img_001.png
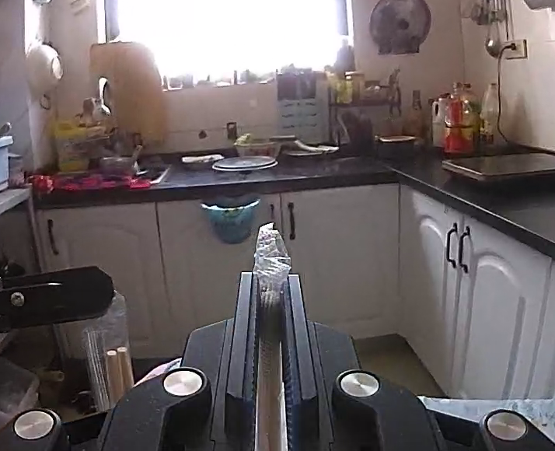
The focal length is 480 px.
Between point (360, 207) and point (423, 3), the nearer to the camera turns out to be point (360, 207).
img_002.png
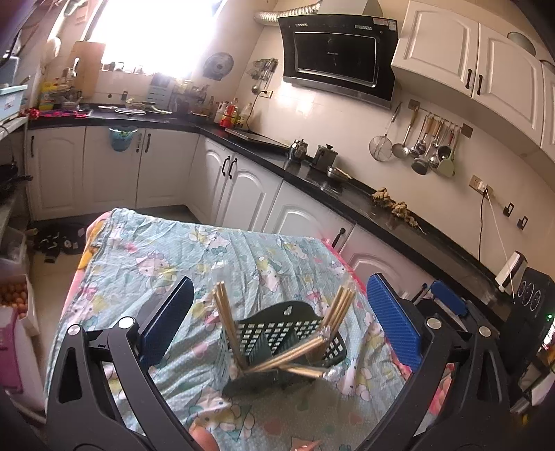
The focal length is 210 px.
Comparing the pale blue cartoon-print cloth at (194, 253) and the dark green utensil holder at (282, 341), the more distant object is the pale blue cartoon-print cloth.
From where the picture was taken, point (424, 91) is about eighty-three centimetres away.
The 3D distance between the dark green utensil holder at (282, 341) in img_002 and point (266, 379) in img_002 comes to eight centimetres.
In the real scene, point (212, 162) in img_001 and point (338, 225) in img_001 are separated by fifty-five centimetres, point to point.
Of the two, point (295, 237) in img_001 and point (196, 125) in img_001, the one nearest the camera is point (295, 237) in img_001.
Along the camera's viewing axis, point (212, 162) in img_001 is one hundred eighty centimetres out.
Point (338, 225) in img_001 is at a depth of one hundred sixty-one centimetres.
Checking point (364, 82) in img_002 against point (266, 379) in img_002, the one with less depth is point (266, 379) in img_002.
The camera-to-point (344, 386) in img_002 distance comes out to thirty-one centimetres.
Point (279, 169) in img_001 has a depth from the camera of one hundred sixty-seven centimetres.
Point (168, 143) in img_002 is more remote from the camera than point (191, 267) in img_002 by seventy-seven centimetres.
